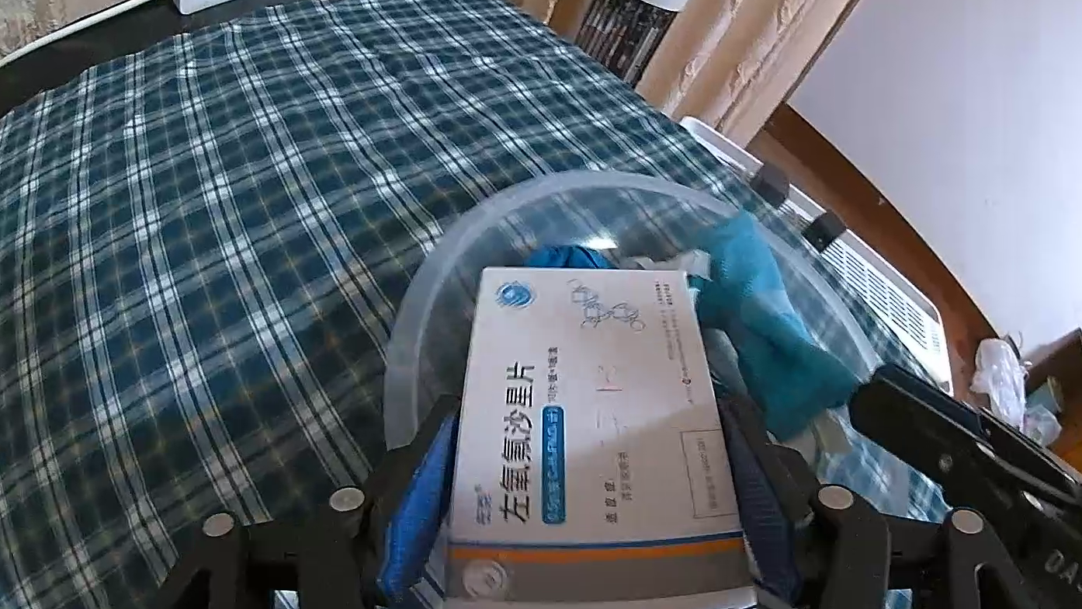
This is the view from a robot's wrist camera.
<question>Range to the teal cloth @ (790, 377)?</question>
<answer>17.1 cm.</answer>
